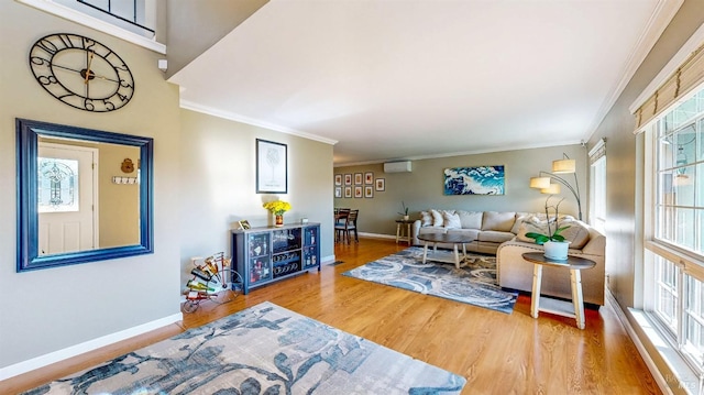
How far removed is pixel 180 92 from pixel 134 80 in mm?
532

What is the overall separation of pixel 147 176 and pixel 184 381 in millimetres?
1739

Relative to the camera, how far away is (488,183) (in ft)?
20.8

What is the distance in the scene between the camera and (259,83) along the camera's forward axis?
264 centimetres

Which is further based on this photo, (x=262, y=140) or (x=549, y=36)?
(x=262, y=140)

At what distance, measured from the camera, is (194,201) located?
3.35 m

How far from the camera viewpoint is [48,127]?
2.01 meters

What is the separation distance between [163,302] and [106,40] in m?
2.32

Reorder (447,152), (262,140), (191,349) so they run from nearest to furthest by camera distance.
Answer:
(191,349) < (262,140) < (447,152)

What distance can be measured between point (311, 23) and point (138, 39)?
5.76 ft

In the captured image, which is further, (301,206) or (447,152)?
(447,152)

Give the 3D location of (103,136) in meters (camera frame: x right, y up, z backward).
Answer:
(-2.03, 0.50, -2.25)

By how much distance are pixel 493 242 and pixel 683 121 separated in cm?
403

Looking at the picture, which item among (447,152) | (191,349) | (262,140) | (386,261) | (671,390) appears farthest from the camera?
(447,152)

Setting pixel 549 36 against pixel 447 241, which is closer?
pixel 549 36

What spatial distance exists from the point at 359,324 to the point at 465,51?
2507mm

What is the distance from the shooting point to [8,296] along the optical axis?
1871 millimetres

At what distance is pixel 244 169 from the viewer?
390 centimetres

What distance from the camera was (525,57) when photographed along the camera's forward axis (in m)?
2.16

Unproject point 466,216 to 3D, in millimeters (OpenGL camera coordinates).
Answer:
(2646, -431, -6309)

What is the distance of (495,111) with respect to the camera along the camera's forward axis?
3.53 meters

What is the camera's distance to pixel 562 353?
2.11 m

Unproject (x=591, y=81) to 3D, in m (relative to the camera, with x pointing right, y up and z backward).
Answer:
(2.29, 1.11, -2.63)
